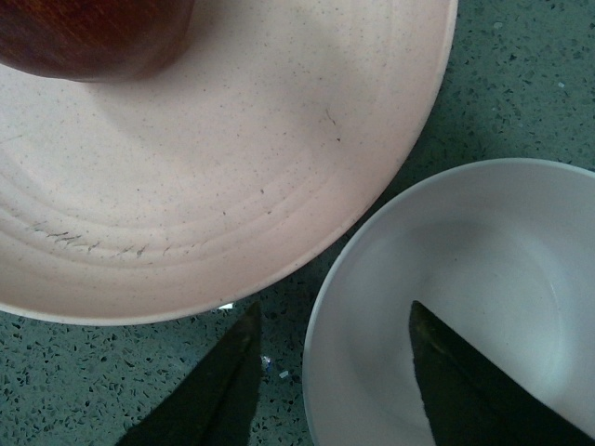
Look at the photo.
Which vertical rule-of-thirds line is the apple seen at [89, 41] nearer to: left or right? left
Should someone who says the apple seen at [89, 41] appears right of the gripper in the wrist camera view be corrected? yes
